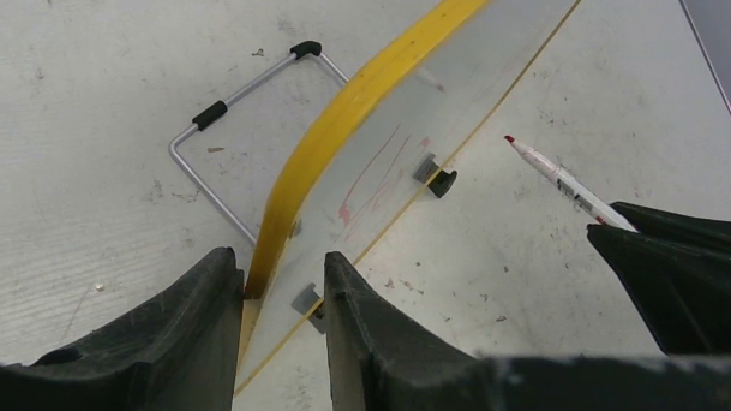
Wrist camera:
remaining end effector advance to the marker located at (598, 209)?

around 3.8 inches

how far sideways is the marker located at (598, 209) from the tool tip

6.7 inches right

